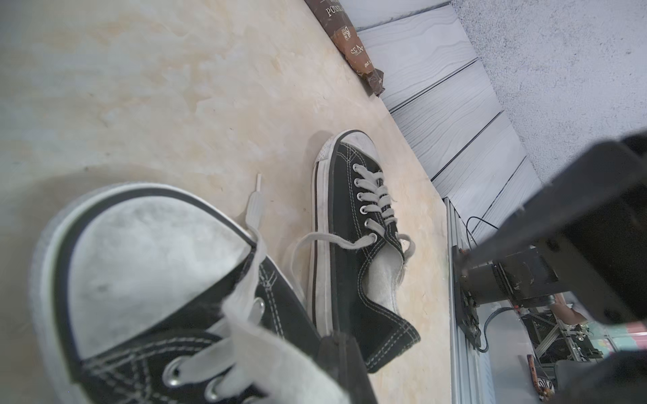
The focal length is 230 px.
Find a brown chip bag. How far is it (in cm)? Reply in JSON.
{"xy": [340, 32], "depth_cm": 44.6}
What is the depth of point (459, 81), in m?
0.55
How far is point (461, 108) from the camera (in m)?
0.57
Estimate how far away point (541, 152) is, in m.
0.55
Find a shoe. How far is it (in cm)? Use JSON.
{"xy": [358, 256], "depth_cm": 20.1}
